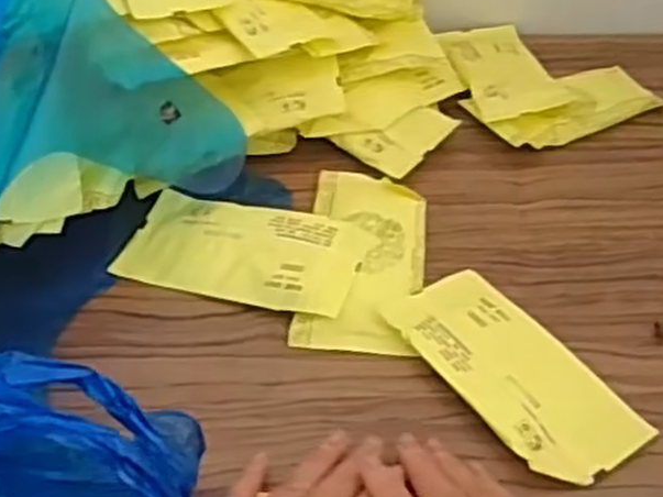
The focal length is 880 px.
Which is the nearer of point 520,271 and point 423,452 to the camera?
point 423,452

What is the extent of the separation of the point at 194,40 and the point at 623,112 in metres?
0.365

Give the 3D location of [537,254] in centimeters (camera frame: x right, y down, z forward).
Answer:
(15.2, 0.4, 64.1)

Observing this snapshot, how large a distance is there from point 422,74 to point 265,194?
0.620 feet

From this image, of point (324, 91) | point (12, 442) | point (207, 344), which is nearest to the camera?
point (12, 442)

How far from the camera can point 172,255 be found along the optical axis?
25.37 inches

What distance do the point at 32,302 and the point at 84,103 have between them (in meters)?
0.142

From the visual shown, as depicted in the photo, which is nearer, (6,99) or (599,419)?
(599,419)

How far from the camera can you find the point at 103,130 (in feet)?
2.088

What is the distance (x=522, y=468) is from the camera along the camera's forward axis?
1.629 feet

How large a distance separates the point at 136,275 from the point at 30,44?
0.178 meters

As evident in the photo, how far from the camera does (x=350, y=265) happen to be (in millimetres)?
613

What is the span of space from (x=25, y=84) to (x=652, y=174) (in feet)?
1.586

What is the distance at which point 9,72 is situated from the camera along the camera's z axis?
614mm

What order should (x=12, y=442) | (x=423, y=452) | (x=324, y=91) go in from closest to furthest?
(x=12, y=442) < (x=423, y=452) < (x=324, y=91)

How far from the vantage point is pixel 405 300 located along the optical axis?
59.5 centimetres

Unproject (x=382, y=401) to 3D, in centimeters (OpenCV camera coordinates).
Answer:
(3.2, 9.4, 54.5)

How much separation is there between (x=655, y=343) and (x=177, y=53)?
415 millimetres

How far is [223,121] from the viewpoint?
67.9cm

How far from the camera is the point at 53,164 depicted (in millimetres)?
607

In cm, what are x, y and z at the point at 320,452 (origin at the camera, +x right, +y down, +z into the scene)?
(-0.6, 11.6, 51.0)

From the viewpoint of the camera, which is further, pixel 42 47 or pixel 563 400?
pixel 42 47

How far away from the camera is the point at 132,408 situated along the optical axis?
0.465 meters
